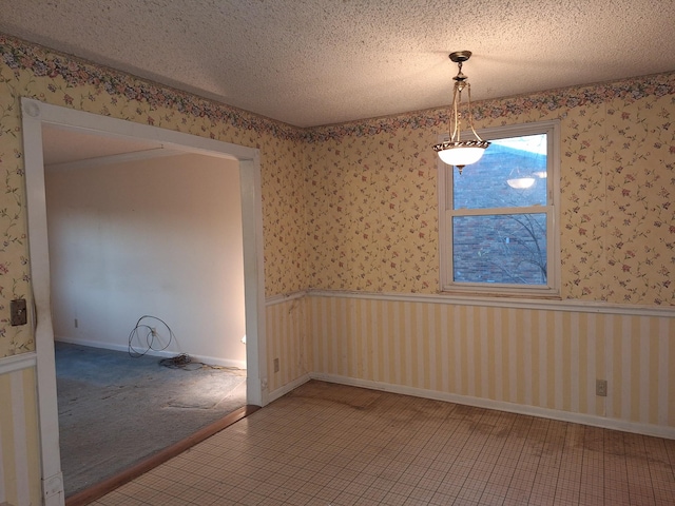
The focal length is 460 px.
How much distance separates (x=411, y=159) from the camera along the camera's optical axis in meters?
3.88

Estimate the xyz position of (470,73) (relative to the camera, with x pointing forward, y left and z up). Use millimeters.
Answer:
(2895, -839, 1131)

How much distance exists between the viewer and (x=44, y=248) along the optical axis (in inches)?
92.4

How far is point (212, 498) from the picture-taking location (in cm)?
255

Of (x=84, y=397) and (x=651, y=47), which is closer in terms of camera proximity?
(x=651, y=47)

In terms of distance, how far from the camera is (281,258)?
410cm

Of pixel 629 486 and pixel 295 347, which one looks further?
pixel 295 347

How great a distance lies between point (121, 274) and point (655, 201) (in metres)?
5.51

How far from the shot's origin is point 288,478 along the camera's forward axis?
8.98 feet

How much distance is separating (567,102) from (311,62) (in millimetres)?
1912

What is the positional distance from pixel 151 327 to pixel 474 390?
3.78m

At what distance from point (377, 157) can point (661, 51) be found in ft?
6.88

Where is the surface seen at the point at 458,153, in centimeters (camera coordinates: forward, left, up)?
(255, -67, 55)

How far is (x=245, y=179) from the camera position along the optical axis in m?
3.79

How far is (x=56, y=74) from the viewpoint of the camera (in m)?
2.39

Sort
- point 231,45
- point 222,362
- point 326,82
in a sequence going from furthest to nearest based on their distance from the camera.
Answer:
1. point 222,362
2. point 326,82
3. point 231,45

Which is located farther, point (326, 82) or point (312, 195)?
point (312, 195)

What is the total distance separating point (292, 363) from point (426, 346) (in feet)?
4.09

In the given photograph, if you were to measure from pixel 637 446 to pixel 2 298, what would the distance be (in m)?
3.79

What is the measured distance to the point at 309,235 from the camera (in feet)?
14.6

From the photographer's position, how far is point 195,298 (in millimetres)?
5156

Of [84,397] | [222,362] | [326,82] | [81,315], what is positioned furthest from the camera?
[81,315]

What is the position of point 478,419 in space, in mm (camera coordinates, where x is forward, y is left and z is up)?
(3488, -1067, -1259)
